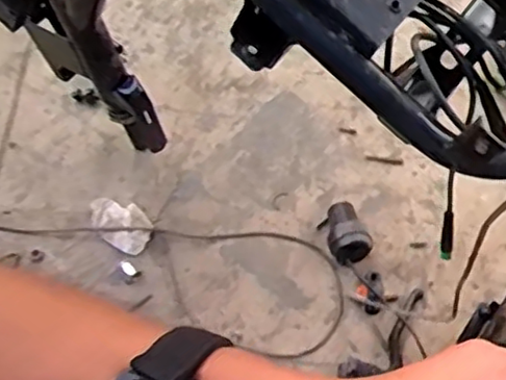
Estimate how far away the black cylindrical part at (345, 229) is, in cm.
84.1
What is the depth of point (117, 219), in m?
0.84
